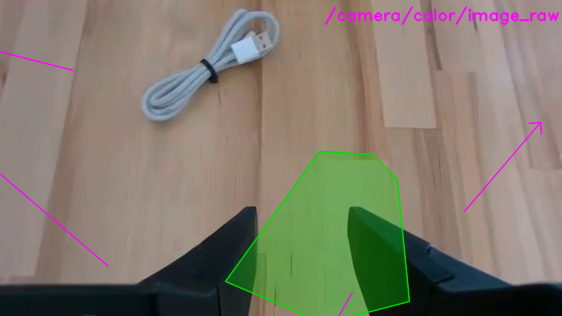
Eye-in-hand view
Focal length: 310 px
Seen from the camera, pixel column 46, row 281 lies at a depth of 0.19 metres.
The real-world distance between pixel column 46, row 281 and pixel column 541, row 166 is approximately 0.36 metres.
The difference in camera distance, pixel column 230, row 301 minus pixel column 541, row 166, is -0.17 metres.
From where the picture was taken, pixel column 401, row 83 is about 0.25 metres away.
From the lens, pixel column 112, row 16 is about 0.24 metres away.
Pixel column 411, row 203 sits 0.22 metres from the camera.
